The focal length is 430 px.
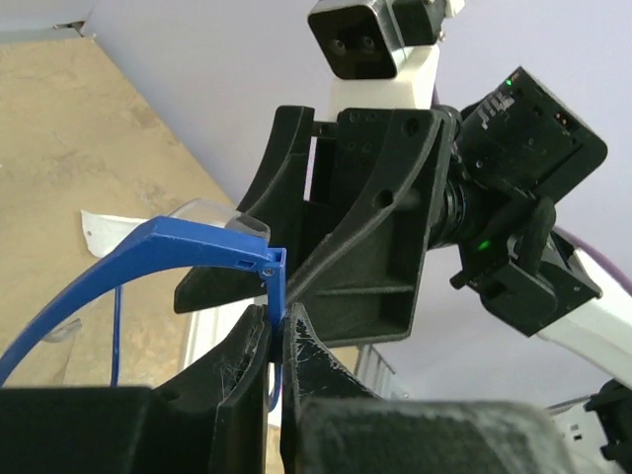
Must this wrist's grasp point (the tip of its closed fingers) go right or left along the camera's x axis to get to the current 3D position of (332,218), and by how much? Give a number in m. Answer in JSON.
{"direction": "right", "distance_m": 0.021}

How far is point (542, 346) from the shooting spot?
727 millimetres

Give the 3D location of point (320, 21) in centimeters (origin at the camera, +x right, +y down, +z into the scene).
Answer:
(0.2, -10.1, 19.9)

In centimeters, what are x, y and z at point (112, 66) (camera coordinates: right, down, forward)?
(-32.1, -26.8, 65.3)

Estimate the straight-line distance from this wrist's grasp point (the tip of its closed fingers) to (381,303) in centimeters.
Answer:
6.8

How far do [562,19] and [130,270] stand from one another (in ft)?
1.92

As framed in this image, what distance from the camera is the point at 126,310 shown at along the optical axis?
18.60 inches

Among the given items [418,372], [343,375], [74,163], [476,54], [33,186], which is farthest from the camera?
[418,372]

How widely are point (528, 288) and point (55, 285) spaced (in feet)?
1.41

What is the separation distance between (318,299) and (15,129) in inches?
18.99

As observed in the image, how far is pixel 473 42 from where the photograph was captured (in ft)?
1.80

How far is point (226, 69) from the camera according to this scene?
64.5 cm

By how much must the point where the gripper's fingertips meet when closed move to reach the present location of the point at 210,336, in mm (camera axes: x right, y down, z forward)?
(-120, 99, 384)

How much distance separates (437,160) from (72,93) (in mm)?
567

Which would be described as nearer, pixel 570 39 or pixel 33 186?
pixel 33 186

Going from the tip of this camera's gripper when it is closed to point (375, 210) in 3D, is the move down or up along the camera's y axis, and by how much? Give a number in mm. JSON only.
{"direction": "up", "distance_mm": 37}

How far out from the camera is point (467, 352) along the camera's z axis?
30.42 inches

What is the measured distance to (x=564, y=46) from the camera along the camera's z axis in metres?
0.52

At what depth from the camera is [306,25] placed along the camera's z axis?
1.935 ft

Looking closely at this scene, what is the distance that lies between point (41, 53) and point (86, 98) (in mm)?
77

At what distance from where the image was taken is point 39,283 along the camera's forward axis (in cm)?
41.2

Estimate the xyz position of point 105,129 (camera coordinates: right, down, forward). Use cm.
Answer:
(-29.4, -14.9, 57.9)

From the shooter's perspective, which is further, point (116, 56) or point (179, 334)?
point (116, 56)

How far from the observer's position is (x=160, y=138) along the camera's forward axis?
26.01 inches

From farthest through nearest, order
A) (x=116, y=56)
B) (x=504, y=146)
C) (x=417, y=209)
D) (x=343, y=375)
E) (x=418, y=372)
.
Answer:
(x=418, y=372) → (x=116, y=56) → (x=504, y=146) → (x=417, y=209) → (x=343, y=375)

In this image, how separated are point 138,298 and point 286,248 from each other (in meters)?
0.34
